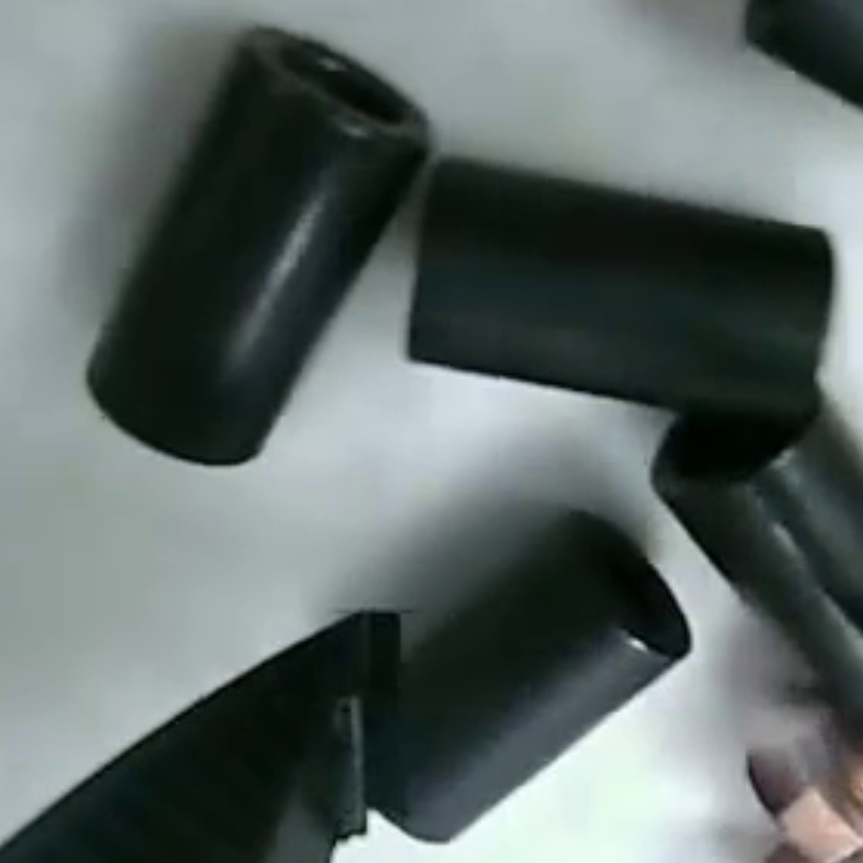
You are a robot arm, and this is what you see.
| width across the black sleeve | 0.018 m |
| the black sleeve size along longest axis | 0.034 m |
| the black sleeve camera depth | 0.132 m |
